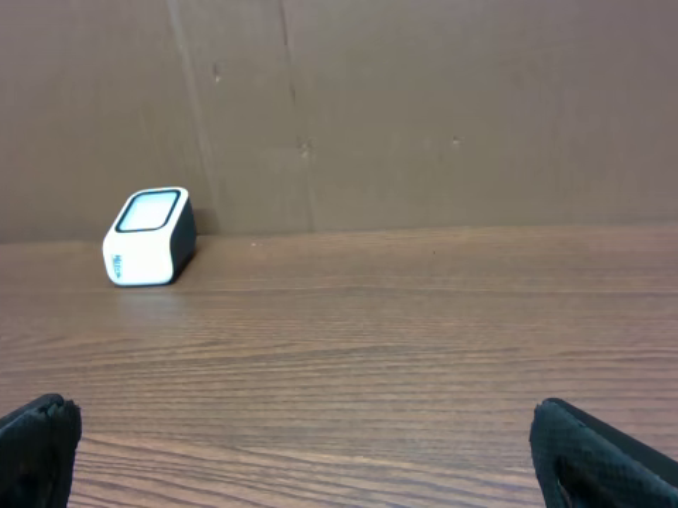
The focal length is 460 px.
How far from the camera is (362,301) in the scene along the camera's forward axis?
479 millimetres

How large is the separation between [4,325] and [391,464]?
47.3cm

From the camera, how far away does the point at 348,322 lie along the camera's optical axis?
0.45m

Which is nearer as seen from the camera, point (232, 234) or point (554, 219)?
point (554, 219)

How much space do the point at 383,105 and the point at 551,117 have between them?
195mm

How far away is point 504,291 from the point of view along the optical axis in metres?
0.47

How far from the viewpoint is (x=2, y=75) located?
2.118ft

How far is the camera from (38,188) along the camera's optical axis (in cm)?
72.6

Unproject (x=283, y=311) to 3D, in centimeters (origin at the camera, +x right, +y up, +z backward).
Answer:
(-5.9, -6.0, -47.7)

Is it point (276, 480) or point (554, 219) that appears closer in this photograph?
point (276, 480)

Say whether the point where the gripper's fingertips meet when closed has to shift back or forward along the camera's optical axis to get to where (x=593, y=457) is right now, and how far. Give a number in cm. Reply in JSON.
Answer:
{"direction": "back", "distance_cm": 1.8}

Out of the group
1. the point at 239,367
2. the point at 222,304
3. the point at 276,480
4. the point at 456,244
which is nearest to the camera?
the point at 276,480

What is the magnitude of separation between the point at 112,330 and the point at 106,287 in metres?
0.12

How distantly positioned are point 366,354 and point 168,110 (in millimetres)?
444

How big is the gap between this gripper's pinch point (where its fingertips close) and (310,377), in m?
0.30

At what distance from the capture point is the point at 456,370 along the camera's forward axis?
37.3cm

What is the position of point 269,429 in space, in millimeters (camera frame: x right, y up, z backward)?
(-52, -130, -335)

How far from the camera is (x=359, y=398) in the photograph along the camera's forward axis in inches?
13.99

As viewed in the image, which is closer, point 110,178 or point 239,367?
point 239,367

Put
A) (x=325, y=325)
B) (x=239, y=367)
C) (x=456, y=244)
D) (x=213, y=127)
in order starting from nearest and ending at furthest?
(x=239, y=367) < (x=325, y=325) < (x=456, y=244) < (x=213, y=127)

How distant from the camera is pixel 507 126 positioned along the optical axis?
55.4cm

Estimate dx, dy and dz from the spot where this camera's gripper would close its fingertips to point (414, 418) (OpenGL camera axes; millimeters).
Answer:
(60, -84, -239)

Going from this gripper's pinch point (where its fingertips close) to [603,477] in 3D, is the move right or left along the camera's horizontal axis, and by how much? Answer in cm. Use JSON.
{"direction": "right", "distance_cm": 4.8}

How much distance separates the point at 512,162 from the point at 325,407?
38.8 cm

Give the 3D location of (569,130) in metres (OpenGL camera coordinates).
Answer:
(0.268, 0.144, -0.544)

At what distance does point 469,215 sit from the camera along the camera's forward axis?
2.008 ft

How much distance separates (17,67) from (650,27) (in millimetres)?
802
